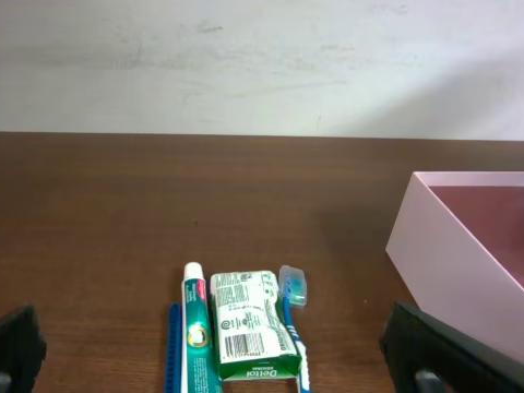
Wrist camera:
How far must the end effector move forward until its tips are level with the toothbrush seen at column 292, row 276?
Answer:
18.6 centimetres
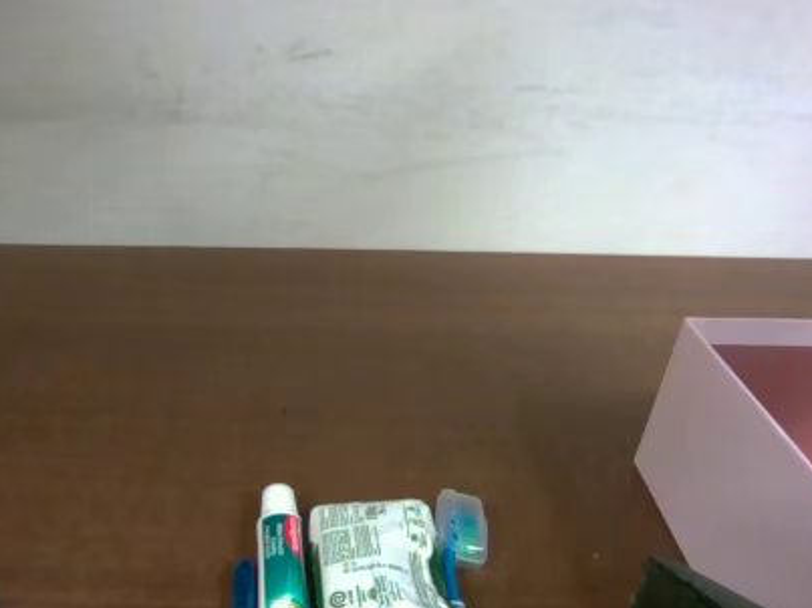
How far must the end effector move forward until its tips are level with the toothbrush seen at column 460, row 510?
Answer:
18.6 centimetres
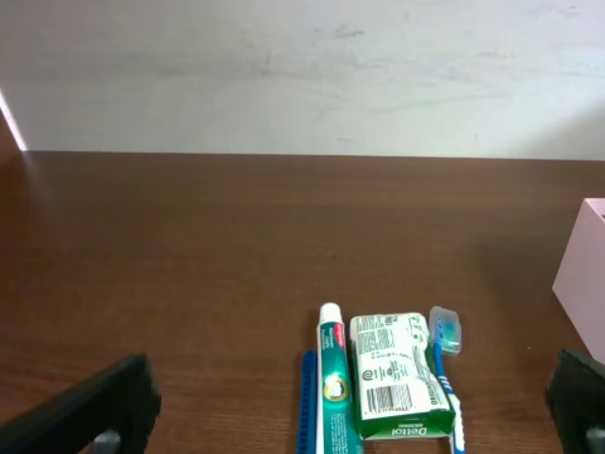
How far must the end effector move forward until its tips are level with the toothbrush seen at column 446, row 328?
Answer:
17.7 centimetres
